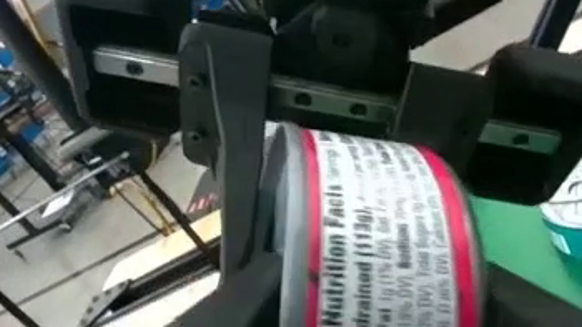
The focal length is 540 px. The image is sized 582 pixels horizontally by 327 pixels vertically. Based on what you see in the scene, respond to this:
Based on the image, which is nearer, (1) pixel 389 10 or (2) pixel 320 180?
(2) pixel 320 180

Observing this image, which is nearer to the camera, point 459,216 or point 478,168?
point 459,216

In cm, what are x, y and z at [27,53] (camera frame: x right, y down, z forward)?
(-42.2, -17.6, 89.2)

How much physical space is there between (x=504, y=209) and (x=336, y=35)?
280 mm

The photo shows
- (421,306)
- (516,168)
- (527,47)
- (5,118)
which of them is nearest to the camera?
(421,306)

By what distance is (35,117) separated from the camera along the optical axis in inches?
165.61

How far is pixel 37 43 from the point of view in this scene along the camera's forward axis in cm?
89.5

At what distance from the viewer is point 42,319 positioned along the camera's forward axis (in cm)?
302.5

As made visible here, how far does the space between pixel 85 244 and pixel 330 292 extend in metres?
3.844

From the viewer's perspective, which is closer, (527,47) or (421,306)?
(421,306)

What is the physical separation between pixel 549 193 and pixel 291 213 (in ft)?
0.491

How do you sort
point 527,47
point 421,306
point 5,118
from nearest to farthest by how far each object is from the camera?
point 421,306 → point 527,47 → point 5,118

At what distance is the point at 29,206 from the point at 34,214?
194 millimetres

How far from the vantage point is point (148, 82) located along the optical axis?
19.7 centimetres

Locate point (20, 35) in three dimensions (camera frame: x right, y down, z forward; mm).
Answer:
(-427, -203, 881)

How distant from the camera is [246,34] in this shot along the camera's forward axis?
0.168m

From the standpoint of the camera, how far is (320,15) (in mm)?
180

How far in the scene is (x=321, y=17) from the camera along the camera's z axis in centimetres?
18.0

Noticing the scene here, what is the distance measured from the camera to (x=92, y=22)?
17.9 cm

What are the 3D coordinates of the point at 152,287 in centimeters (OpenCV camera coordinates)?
(-15.9, 14.4, 62.5)

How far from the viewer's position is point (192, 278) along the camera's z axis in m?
0.590

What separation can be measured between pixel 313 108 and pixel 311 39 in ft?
0.077

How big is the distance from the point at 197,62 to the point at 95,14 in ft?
0.124
